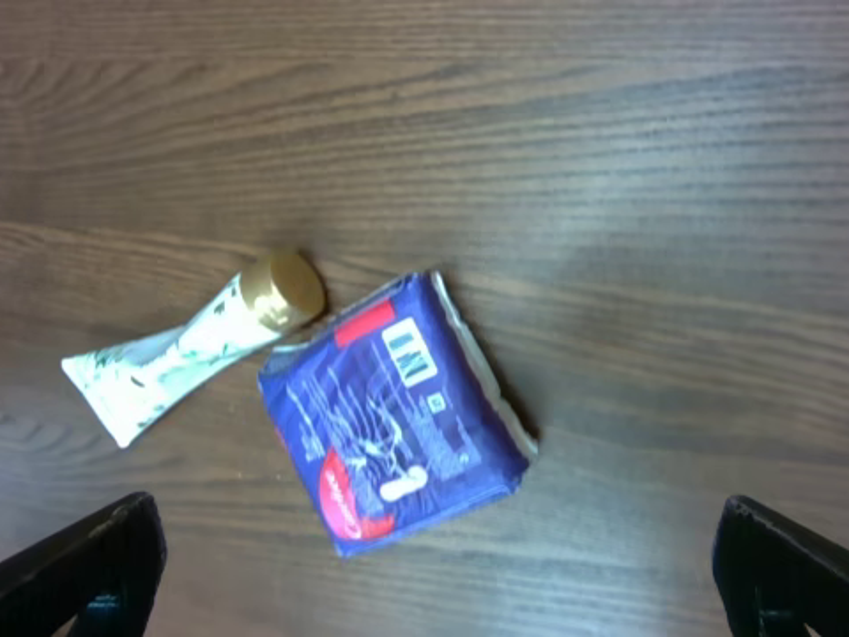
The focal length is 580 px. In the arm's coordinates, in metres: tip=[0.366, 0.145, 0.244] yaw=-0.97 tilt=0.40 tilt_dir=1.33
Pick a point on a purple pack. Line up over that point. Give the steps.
Purple pack: at (407, 441)
Going straight down, the gripper lands at: (556, 320)
Gap right in the image ≈ -0.073 m
Gap up in the image ≈ -0.062 m
Image right, in the arm's axes = (cos(yaw), sin(yaw)) = (cos(-0.97), sin(-0.97)) = (0.565, -0.825)
Image up, in the arm's axes = (-sin(yaw), cos(yaw)) = (0.825, 0.565)
Move = gap right * image right + gap up * image up = -0.073 * (0.565, -0.825) + (-0.062) * (0.825, 0.565) = (-0.092, 0.025) m
Goal = tip + move = (0.366, 0.145) + (-0.092, 0.025) = (0.274, 0.170) m
Distance to move = sqrt((-0.092)^2 + 0.025^2) = 0.095 m
Lined up before moving (within 0.02 m)? 0.095 >= 0.02, so no
